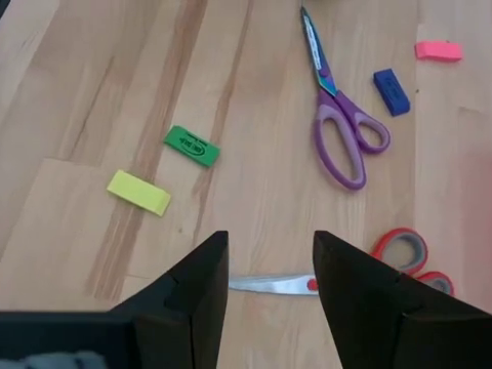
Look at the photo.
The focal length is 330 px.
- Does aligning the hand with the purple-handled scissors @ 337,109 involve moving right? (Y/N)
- Y
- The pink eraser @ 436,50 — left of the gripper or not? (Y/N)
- N
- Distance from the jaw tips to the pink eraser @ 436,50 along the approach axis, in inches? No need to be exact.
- 12 in
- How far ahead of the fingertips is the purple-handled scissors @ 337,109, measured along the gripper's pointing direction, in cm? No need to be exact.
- 23 cm
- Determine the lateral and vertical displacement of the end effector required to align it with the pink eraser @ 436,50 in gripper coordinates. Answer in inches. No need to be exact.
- right: 8 in, then up: 3 in
